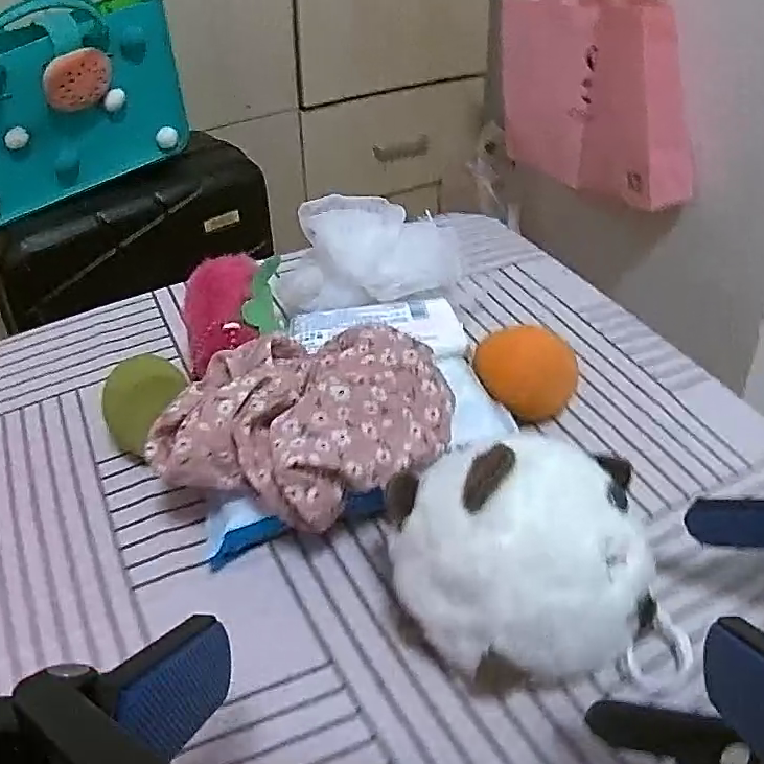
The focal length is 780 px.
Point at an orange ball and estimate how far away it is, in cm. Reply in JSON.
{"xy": [525, 365], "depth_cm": 32.2}
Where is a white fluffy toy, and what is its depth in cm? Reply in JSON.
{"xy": [518, 554], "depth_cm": 20.7}
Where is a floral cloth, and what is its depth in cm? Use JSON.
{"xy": [281, 422], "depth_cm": 24.8}
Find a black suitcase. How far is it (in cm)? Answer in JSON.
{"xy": [136, 233], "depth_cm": 82.2}
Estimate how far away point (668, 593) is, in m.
0.27
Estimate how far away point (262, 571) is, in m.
0.28
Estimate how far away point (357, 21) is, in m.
1.04
